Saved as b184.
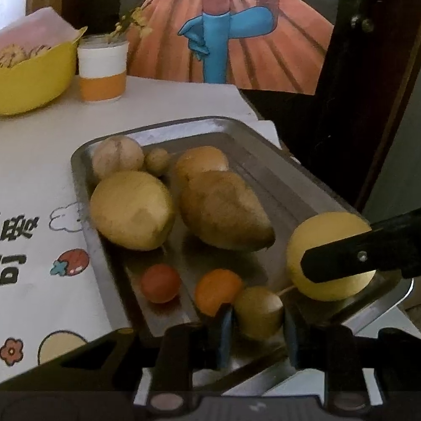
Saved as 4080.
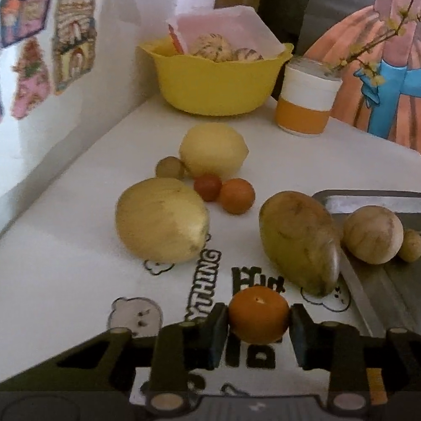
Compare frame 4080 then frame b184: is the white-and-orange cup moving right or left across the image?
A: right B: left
B
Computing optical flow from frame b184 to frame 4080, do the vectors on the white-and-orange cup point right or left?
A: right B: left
A
